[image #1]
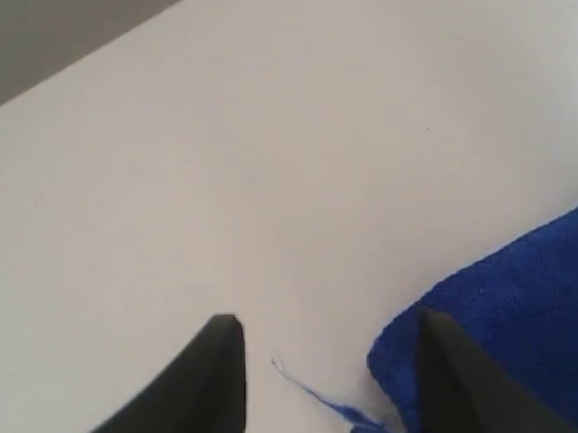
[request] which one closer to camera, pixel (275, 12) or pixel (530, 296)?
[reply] Pixel (530, 296), it seems.
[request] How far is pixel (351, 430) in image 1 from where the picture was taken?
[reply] Approximately 199 mm.
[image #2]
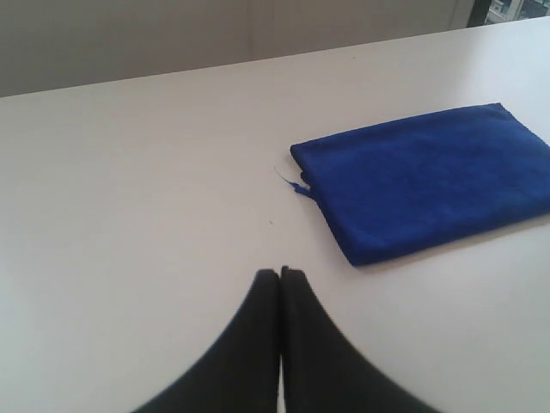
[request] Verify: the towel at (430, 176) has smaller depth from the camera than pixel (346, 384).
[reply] no
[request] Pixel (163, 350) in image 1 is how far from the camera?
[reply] 227 mm or so.
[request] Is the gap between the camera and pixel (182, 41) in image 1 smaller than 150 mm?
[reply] no
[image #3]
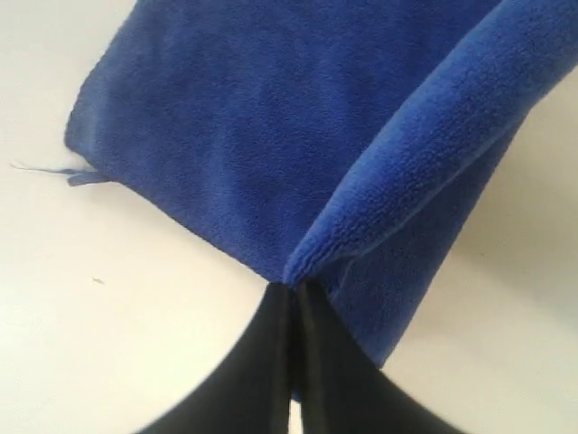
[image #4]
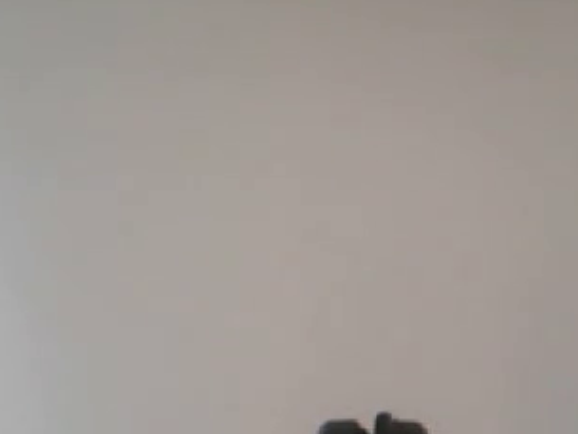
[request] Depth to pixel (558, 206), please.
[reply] It's roughly 391 mm from the lens.
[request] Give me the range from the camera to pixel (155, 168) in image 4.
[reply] 427 mm, roughly.
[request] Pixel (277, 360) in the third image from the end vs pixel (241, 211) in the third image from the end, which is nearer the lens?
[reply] Pixel (277, 360) in the third image from the end is in front.
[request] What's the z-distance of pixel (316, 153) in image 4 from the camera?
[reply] Maybe 431 mm.
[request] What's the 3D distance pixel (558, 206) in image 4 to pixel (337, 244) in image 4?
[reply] roughly 97 mm
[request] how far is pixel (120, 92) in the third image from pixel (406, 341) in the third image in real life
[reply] It comes to 197 mm.
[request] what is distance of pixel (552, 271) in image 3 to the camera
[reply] Roughly 227 mm.
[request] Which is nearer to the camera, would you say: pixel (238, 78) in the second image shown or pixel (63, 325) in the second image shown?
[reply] Pixel (63, 325) in the second image shown, it seems.
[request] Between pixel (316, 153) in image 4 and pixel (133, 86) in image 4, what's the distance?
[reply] approx 112 mm
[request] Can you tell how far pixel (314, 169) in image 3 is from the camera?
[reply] Looks like 223 mm.
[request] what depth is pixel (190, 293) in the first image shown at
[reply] That's 234 mm.
